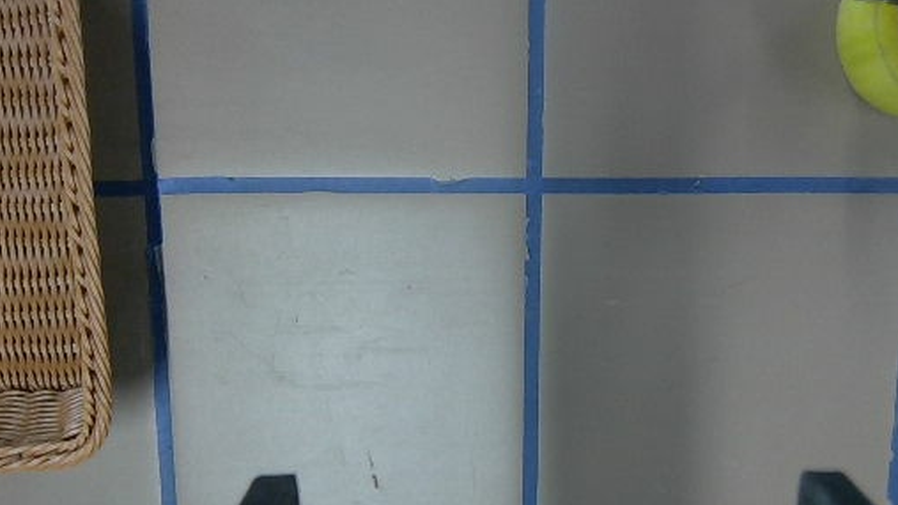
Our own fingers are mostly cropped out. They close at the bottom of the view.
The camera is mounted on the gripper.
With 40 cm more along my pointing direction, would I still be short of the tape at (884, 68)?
no
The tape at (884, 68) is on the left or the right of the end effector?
right
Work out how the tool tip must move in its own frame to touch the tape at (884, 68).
right by 19.9 cm / up by 9.7 cm / forward by 32.7 cm
